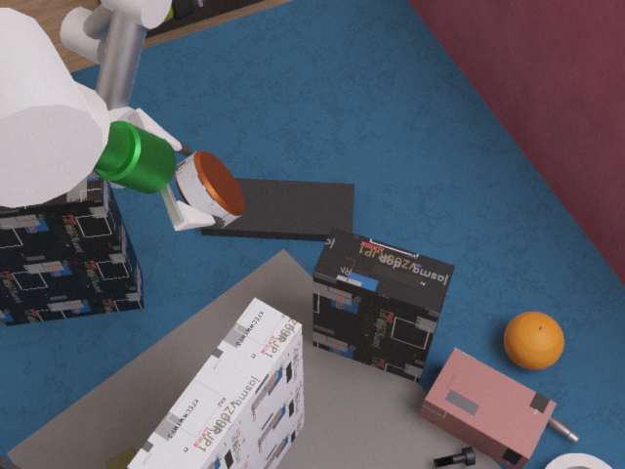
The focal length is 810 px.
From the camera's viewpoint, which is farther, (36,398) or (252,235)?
(252,235)

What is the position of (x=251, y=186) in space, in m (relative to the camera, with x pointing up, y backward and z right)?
(0.074, -1.232, -0.093)

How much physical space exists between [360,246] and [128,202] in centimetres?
44.9

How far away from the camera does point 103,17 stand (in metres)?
1.133

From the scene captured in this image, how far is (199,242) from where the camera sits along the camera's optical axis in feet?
3.948

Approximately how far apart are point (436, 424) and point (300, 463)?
183 millimetres

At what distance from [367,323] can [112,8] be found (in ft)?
1.794

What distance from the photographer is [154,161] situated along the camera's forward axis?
0.756 m

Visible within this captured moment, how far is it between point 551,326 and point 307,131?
1.649 ft

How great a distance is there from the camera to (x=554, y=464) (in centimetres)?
100.5

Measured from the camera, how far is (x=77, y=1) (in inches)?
96.30

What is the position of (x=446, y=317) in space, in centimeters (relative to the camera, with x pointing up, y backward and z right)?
(-11.6, -113.9, 18.9)

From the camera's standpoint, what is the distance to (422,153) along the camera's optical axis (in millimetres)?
1291

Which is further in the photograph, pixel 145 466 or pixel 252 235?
pixel 252 235

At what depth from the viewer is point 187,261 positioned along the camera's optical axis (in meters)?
1.187

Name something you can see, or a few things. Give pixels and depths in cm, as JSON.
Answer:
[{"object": "plug", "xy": [562, 430], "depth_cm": 103.8}, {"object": "box", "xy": [67, 257], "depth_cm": 100.5}]

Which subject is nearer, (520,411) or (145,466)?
(145,466)

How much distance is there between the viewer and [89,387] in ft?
3.556
